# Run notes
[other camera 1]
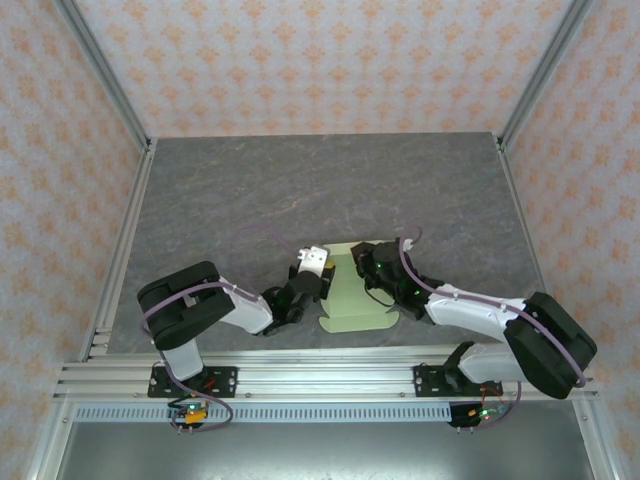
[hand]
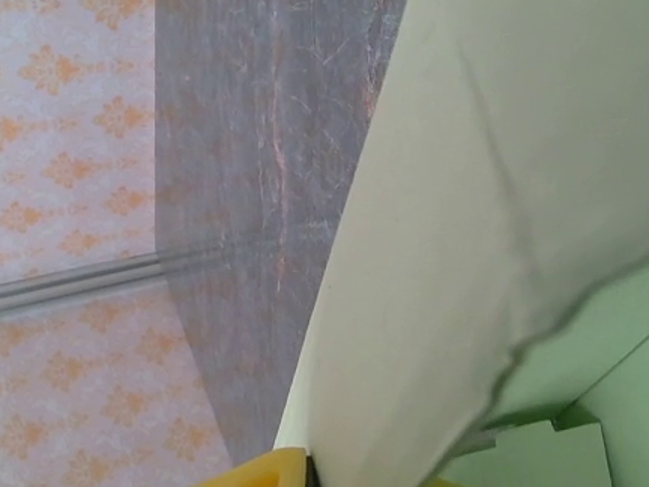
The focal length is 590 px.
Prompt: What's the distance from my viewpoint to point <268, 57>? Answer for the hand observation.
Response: 13.3 inches

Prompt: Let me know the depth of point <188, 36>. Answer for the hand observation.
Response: 18.6 inches

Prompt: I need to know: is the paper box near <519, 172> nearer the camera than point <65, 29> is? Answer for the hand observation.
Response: yes

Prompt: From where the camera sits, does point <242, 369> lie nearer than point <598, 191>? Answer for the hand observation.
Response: no

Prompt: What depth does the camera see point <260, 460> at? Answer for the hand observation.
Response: 3.3 inches

